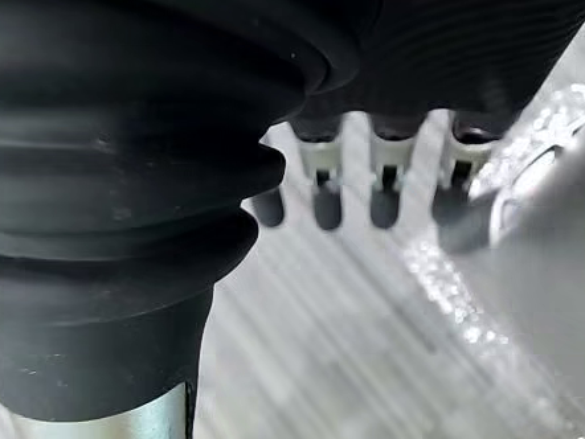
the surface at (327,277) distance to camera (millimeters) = 614
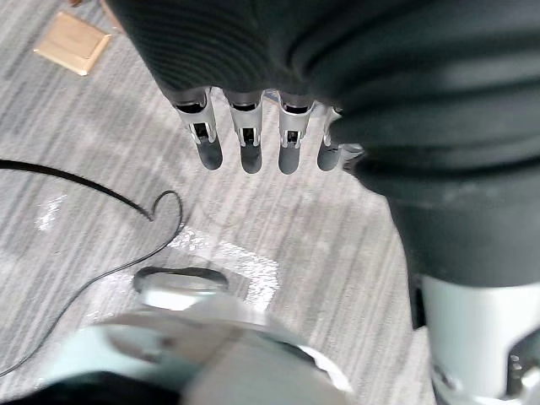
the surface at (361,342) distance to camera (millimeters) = 611
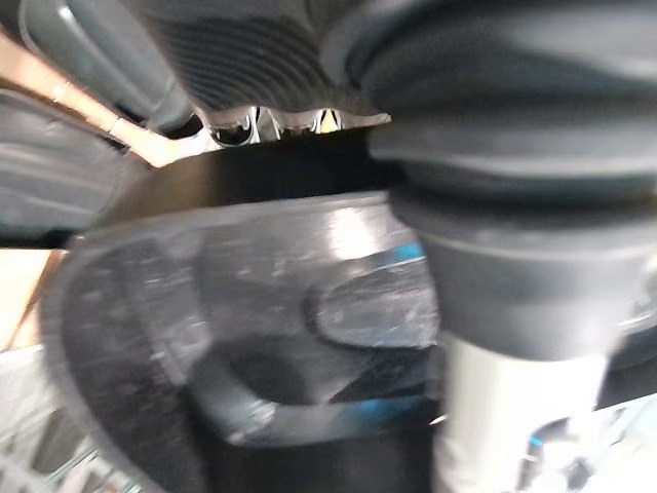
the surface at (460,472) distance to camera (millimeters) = 78
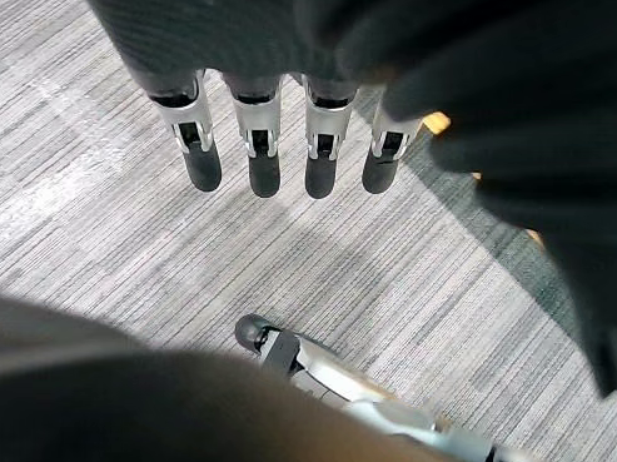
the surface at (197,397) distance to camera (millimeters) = 105
